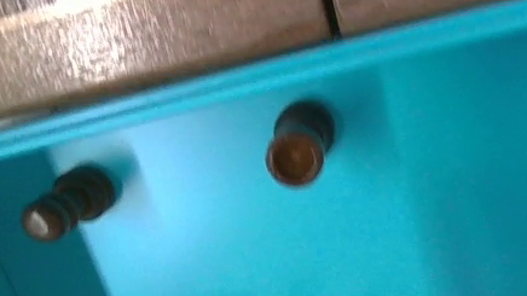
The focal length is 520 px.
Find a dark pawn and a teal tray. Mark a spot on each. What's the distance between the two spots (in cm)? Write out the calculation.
Dark pawn: at (80, 198), depth ≈ 14.0 cm
Teal tray: at (510, 216), depth ≈ 15.2 cm
Offset in the image plane ≈ 12.0 cm
Depth offset = 15.2 - 14.0 = 1.2 cm
Distance = √(offset in the image plane² + depth offset²) = √(12.0² + 1.2²) = 12.1 cm
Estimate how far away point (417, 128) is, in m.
0.145
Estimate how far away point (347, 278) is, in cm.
16.0
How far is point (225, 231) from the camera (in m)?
0.156
